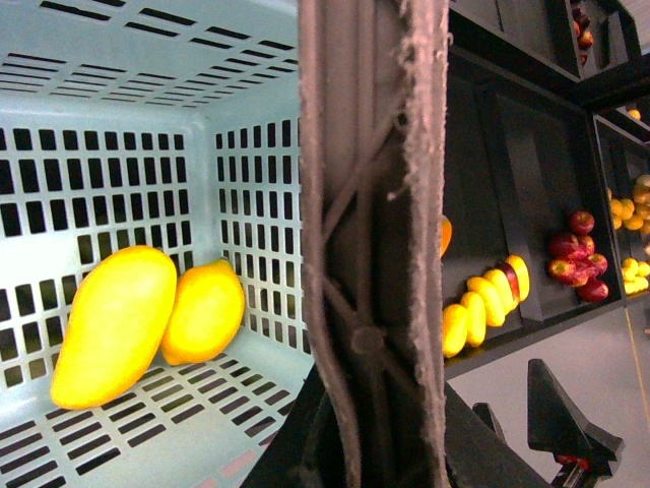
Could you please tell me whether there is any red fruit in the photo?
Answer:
Yes, there is.
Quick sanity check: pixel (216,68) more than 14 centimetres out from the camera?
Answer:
yes
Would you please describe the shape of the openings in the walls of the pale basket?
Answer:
The openings are narrow, elongated rectangular slots.
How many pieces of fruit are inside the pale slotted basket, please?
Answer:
There are two pieces of fruit inside the pale basket.
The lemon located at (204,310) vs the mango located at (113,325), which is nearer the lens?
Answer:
the mango
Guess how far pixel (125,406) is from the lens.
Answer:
28.6 centimetres
